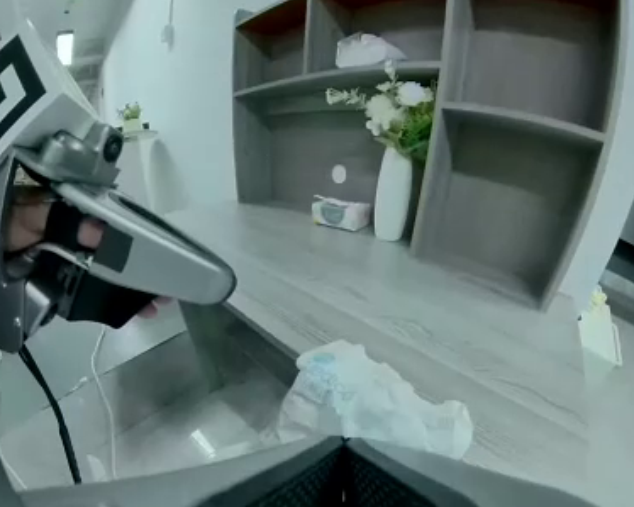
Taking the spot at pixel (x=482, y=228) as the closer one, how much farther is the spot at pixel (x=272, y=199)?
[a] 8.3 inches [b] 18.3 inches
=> b
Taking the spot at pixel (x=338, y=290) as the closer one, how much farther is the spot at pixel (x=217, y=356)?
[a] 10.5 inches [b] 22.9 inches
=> b
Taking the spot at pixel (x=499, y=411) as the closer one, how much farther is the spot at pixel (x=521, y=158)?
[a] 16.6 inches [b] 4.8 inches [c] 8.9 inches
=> c
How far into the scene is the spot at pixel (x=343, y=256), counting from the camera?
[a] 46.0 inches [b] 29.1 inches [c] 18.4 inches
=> c
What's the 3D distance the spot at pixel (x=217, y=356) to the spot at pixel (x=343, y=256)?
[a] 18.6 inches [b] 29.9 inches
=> b
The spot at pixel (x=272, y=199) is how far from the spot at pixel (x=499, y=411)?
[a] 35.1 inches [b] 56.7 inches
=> a
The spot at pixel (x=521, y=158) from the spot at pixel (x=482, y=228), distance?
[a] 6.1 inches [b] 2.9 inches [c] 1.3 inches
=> a
